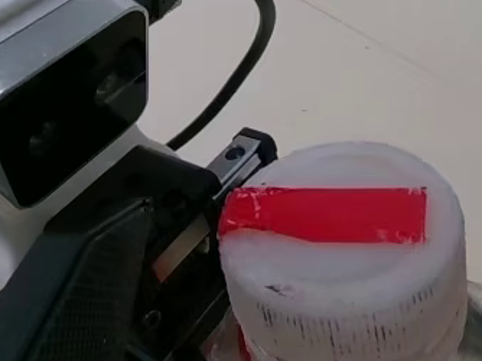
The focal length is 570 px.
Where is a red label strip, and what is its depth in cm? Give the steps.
Pixel: (322, 215)
Endpoints: (223, 214), (425, 216)
Span in the image = √((425 - 223)² + (216 - 214)²) = 202 px
Real span ≈ 3.7 cm
Depth = focal length · real span / span in the image = 570 · 3.7 / 202 = 10.4 cm
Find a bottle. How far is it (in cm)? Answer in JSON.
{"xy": [358, 328], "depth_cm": 8.9}
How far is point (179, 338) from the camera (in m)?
0.14
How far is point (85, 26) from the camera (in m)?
0.11
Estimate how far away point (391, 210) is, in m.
0.10
